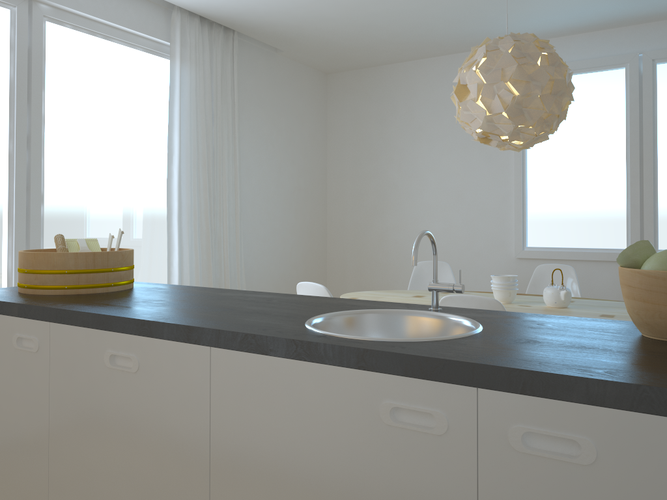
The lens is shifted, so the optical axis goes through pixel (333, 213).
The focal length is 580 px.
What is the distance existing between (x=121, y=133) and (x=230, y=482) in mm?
3079

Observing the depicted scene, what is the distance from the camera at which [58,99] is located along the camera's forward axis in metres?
3.47

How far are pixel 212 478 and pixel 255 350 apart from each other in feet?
1.04

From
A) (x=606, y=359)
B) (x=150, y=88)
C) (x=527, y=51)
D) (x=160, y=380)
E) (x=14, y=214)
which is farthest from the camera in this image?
(x=150, y=88)

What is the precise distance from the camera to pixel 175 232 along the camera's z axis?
13.2ft

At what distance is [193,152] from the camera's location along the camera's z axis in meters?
4.16

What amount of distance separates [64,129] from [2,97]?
0.39 metres

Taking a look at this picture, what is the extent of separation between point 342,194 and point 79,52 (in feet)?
9.35

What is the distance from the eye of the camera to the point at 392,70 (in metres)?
5.48

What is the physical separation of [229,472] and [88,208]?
2796mm

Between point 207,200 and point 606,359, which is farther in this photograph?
point 207,200

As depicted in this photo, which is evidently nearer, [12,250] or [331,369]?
[331,369]

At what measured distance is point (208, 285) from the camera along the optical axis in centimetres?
421

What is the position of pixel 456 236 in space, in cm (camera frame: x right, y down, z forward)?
(109, 20, 512)

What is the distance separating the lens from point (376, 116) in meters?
5.57

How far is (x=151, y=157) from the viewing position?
406cm

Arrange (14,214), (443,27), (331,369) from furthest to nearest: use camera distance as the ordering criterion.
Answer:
(443,27) → (14,214) → (331,369)

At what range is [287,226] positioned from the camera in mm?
5267

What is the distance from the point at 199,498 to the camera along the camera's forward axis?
1282mm

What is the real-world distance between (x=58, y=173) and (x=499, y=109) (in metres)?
2.57

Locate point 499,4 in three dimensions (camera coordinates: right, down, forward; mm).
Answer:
(1154, -1448, 3998)

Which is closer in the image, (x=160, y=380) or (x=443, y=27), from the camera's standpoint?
(x=160, y=380)

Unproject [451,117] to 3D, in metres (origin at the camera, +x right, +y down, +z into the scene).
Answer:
(1.06, -0.86, 5.16)
